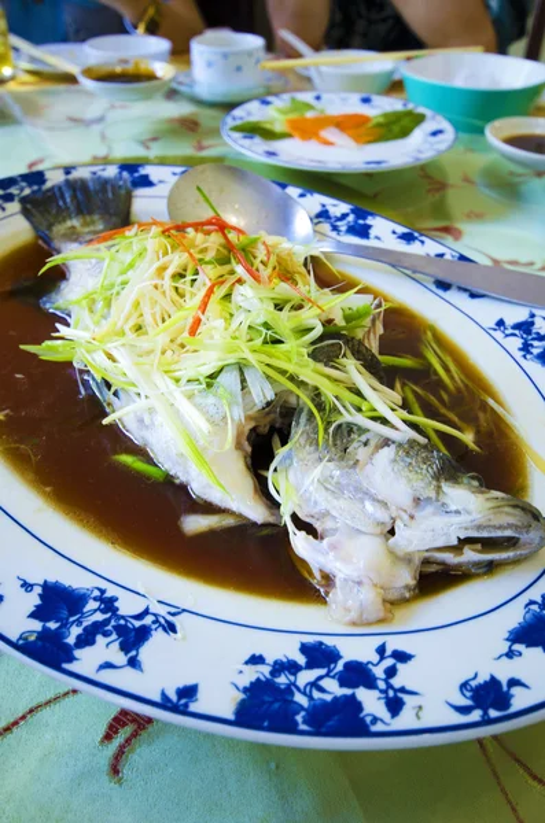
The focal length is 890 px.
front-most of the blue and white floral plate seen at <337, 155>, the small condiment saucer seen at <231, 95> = the blue and white floral plate
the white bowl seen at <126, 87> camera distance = 78.1 cm
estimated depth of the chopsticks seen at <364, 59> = 87.2 cm
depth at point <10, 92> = 86.2 cm
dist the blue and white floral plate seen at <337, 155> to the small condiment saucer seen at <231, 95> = 18.4 cm
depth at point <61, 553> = 46.2 cm
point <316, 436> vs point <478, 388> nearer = point <316, 436>
